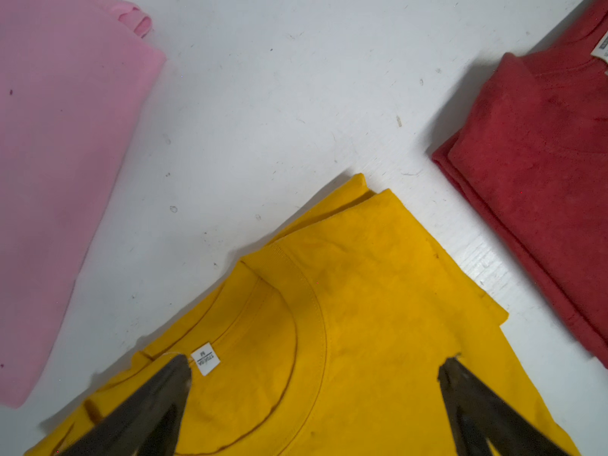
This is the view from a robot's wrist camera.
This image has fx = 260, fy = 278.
Is the yellow fabric at (371, 296) more distant from the camera than 300 mm? (yes/no) no
What's the depth of pixel (394, 346) in this frame? [millimetres] 165 mm
How far is pixel (316, 292) from me, looking through this camera? [millimetres] 169 mm
